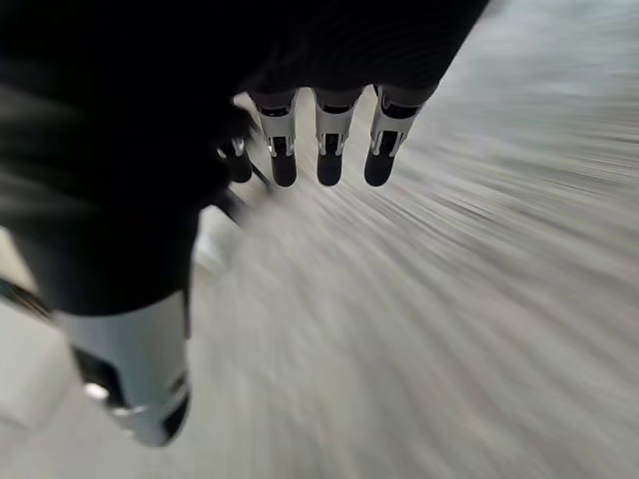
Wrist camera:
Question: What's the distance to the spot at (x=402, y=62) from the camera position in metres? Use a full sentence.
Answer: The z-distance from the camera to the spot at (x=402, y=62) is 0.070 meters.

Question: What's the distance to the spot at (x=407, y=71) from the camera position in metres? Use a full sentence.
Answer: The z-distance from the camera to the spot at (x=407, y=71) is 0.072 meters.

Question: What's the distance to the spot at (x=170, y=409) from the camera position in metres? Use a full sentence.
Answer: The z-distance from the camera to the spot at (x=170, y=409) is 0.090 meters.

